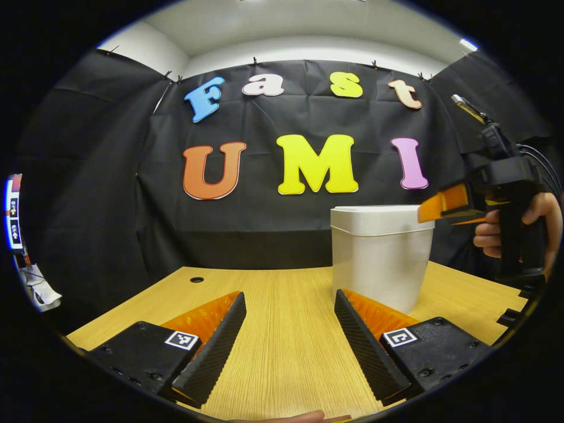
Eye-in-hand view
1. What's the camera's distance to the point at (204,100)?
The depth is 0.754m.
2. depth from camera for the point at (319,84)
About 0.750m.
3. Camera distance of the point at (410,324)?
It's roughly 0.073m from the lens.
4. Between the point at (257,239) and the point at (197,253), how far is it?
roughly 0.268m
